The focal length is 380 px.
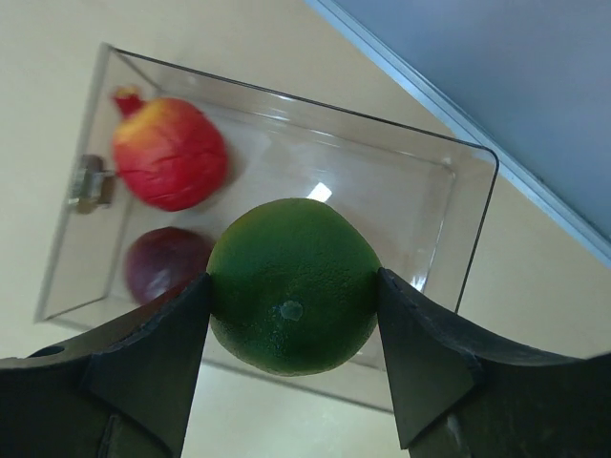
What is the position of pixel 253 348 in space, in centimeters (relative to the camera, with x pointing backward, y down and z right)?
(-13.0, 4.0, -1.9)

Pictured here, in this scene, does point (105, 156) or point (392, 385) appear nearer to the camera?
point (392, 385)

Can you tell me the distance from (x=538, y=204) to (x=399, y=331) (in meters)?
0.222

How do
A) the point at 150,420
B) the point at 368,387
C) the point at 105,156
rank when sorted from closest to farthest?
the point at 150,420, the point at 105,156, the point at 368,387

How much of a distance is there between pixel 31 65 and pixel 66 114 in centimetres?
4.4

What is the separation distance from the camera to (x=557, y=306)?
0.272m

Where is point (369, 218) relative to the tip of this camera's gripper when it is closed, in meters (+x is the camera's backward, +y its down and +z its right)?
(-0.121, -0.028, 0.050)

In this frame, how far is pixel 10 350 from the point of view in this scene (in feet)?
0.887

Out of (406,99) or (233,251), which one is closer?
(233,251)

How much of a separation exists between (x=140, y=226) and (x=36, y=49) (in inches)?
5.86

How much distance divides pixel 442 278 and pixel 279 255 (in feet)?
0.553

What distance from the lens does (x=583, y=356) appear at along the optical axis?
0.895 ft

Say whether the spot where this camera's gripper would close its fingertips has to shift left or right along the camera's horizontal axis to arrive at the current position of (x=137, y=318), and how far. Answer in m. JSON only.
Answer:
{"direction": "left", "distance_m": 0.039}

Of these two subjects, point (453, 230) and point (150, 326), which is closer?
point (150, 326)

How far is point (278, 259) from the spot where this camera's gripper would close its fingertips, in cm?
2.3

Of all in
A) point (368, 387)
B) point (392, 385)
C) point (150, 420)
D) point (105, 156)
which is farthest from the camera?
point (368, 387)

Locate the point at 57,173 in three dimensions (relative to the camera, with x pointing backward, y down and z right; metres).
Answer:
(-0.270, -0.042, -0.180)

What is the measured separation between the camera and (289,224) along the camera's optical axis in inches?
5.36

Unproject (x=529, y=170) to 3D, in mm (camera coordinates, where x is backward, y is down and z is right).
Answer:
(-275, -45, 163)

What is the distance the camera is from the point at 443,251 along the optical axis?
26.9cm

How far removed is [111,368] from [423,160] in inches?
9.63

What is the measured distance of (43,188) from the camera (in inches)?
10.62

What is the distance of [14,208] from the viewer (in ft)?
0.886

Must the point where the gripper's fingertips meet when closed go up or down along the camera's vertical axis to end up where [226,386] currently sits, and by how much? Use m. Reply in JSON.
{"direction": "down", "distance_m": 0.093}

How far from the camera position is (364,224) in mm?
270

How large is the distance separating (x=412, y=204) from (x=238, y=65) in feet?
0.524

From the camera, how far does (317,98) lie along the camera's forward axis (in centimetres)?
26.8
